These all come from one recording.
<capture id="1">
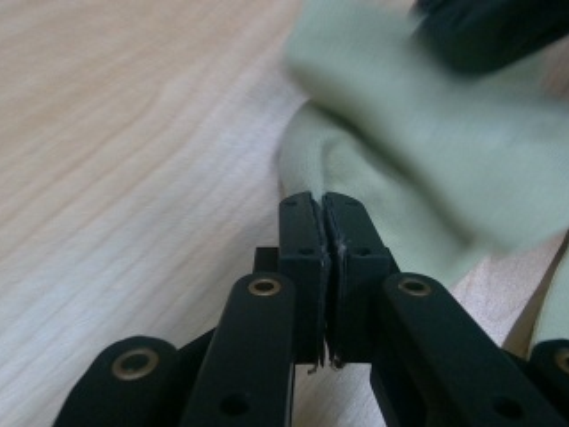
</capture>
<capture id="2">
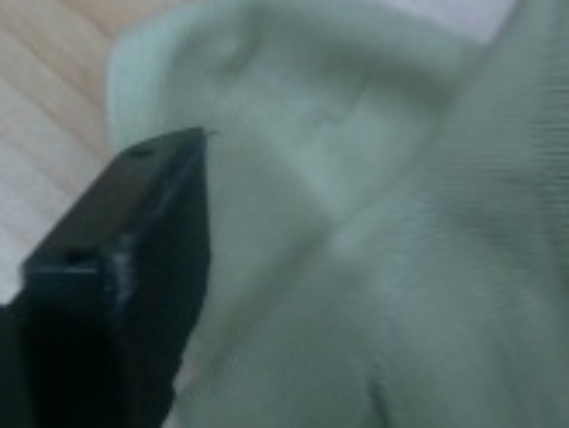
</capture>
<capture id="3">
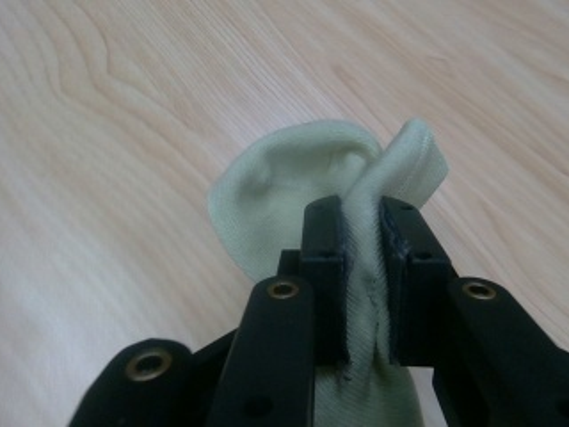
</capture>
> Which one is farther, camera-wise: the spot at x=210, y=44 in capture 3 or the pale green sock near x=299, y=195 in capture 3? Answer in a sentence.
Of the spot at x=210, y=44 in capture 3 and the pale green sock near x=299, y=195 in capture 3, the one with the larger depth is the spot at x=210, y=44 in capture 3.
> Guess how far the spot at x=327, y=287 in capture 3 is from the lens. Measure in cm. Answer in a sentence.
In camera coordinates, the spot at x=327, y=287 in capture 3 has a depth of 7.7 cm.
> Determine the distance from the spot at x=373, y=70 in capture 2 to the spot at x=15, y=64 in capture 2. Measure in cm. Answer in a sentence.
The distance separating the spot at x=373, y=70 in capture 2 and the spot at x=15, y=64 in capture 2 is roughly 6.5 cm.
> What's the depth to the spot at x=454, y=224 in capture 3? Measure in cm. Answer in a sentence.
The distance from the camera to the spot at x=454, y=224 in capture 3 is 19.6 cm.
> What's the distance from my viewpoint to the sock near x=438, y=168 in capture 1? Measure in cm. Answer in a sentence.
The depth of the sock near x=438, y=168 in capture 1 is 11.3 cm.
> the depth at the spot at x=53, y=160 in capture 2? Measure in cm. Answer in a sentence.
From where the picture was taken, the spot at x=53, y=160 in capture 2 is about 12.7 cm away.
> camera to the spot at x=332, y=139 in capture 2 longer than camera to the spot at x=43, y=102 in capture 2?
Nope
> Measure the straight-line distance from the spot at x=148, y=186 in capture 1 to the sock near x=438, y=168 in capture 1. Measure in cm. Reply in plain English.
Straight-line distance, the spot at x=148, y=186 in capture 1 to the sock near x=438, y=168 in capture 1: 8.8 cm.
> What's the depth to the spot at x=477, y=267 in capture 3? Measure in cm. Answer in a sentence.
The range from the camera to the spot at x=477, y=267 in capture 3 is 18.7 cm.
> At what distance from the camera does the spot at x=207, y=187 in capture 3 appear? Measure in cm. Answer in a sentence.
Relative to the camera, the spot at x=207, y=187 in capture 3 sits at a depth of 19.9 cm.
